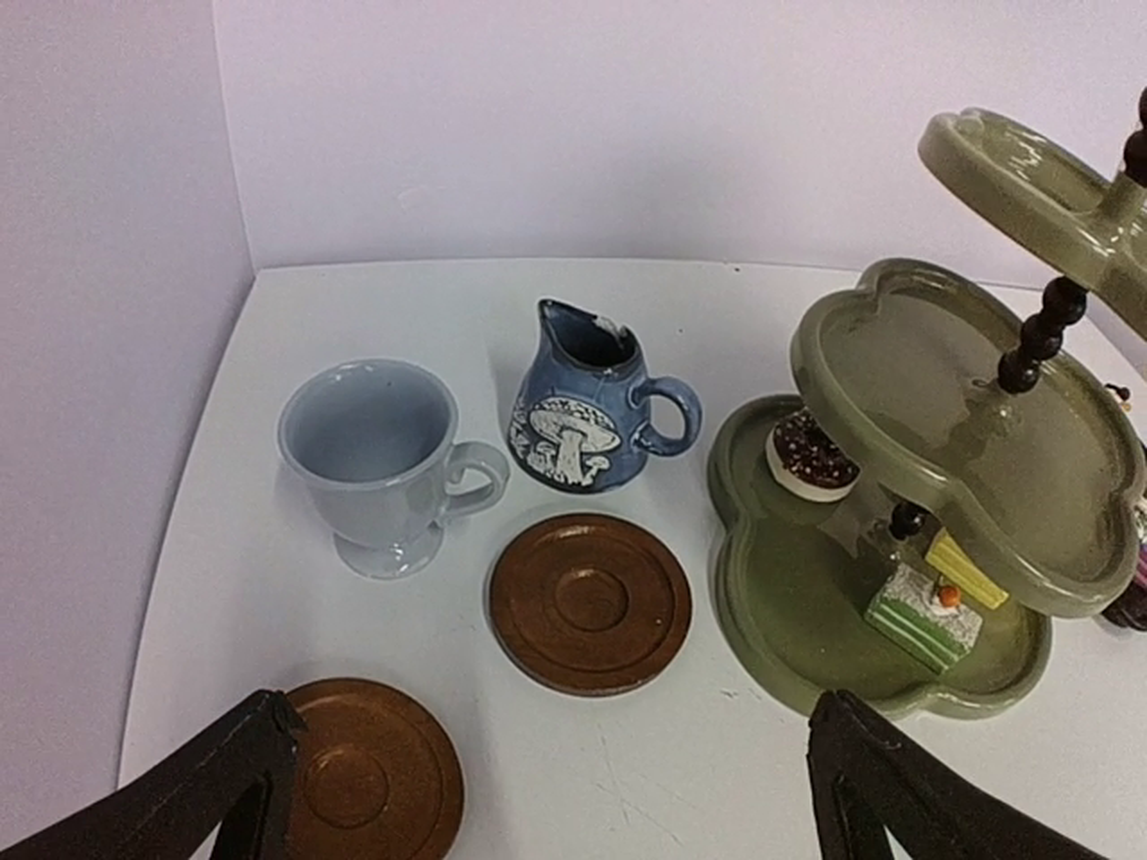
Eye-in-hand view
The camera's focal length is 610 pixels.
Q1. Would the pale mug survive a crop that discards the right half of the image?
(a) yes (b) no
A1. (a) yes

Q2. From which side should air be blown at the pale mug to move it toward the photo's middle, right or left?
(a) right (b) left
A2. (b) left

